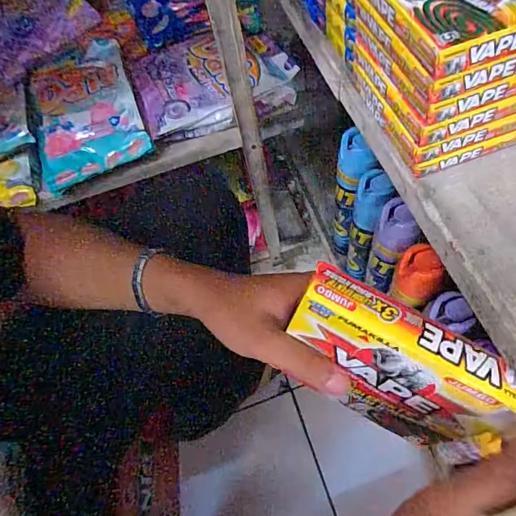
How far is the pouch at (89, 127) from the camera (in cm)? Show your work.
Endpoints: (57, 55), (99, 174)
Real span: about 17.6 cm
Span in the image = sqrt((99 - 57)^2 + (174 - 55)^2) = 126 px
Focal length: about 420 px
Distance from the camera = focal length * real span / span in the image = 420 * 17.6 / 126 = 58.7 cm
